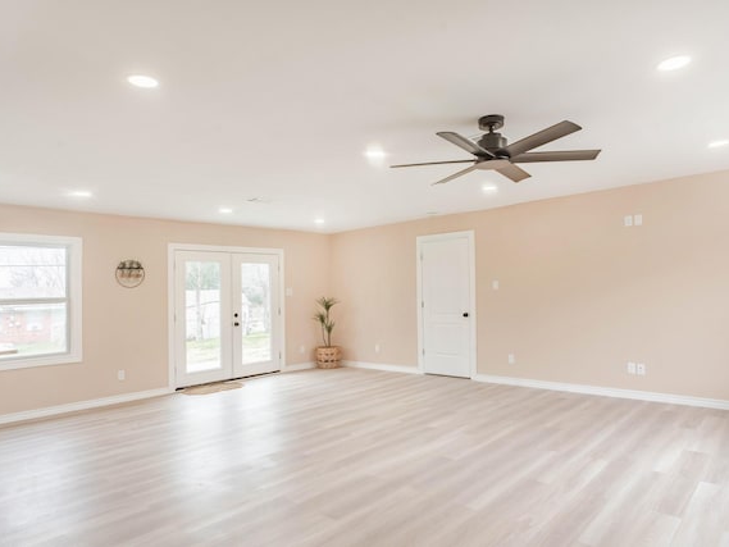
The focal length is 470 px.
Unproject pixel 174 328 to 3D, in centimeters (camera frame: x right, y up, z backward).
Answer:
(-274, -80, -672)

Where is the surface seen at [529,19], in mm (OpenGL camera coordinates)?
(724, 1111, -2036)

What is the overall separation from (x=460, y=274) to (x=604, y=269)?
6.65ft

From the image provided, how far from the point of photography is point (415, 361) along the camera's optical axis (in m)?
7.57

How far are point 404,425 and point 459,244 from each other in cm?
331

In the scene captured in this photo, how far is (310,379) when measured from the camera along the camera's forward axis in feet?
23.7

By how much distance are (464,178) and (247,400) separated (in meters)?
3.78

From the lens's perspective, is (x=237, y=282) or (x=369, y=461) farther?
(x=237, y=282)

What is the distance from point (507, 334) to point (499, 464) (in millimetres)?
3152

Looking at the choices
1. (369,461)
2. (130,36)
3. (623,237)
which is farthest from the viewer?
(623,237)

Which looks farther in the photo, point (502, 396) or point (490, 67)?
point (502, 396)

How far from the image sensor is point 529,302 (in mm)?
6282

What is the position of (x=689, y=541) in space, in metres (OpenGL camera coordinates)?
(1.71, -1.41, -2.44)

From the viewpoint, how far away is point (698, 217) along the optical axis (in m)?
5.00

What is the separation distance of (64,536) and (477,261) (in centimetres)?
563

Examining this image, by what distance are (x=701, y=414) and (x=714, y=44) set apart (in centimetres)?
390

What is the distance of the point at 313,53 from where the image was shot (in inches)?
89.0

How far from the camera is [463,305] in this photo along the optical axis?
23.0 ft

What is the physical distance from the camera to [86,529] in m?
2.70

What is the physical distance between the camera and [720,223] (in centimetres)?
488

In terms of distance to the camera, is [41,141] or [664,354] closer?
[41,141]

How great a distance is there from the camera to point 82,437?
4.53m

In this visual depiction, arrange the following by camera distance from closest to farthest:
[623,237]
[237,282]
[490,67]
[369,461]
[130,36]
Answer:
[130,36], [490,67], [369,461], [623,237], [237,282]
